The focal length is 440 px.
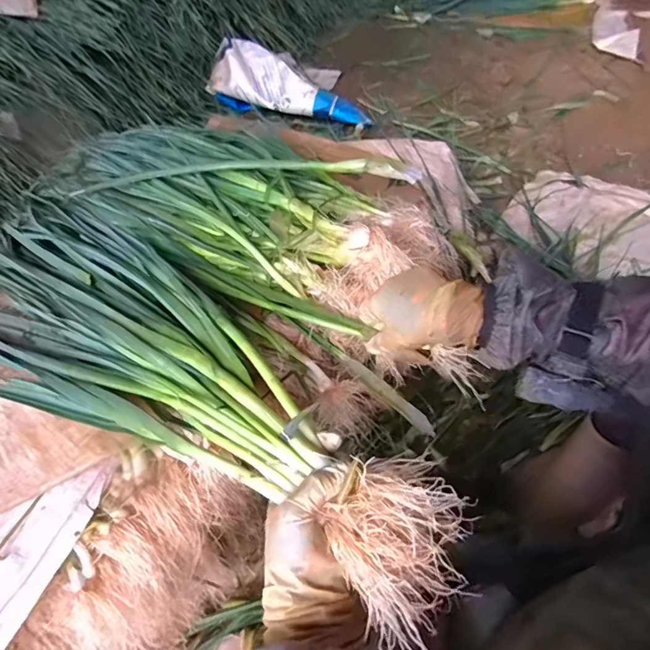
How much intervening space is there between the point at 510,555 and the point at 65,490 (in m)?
0.485

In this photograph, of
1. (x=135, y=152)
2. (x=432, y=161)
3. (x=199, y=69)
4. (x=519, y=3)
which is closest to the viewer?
(x=135, y=152)

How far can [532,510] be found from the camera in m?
0.665

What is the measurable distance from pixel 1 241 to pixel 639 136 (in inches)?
69.85

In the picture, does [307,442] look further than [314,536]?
Yes

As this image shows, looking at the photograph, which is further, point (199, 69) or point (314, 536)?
point (199, 69)

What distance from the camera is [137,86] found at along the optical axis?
136.4cm

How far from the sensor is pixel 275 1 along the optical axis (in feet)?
5.658

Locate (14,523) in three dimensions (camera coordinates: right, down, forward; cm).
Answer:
(-36.3, 23.2, 51.0)

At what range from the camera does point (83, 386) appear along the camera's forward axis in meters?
0.503

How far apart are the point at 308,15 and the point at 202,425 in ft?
6.822

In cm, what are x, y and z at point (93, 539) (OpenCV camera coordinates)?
(-25.9, 24.1, 48.9)

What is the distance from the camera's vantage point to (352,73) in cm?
172.6

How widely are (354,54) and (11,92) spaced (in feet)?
4.571

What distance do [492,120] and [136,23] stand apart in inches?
45.72

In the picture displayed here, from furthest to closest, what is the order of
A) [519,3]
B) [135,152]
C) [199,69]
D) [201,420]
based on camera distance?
1. [519,3]
2. [199,69]
3. [135,152]
4. [201,420]

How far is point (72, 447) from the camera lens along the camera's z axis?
497mm

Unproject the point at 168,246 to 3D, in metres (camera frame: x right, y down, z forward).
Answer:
(-0.224, -0.113, 0.625)

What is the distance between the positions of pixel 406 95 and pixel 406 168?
1.256m

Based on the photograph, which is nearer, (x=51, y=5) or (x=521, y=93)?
(x=51, y=5)

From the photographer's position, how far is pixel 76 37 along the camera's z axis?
1.217m

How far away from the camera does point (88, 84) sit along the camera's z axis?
4.027 feet

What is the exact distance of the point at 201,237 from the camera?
59.9 cm
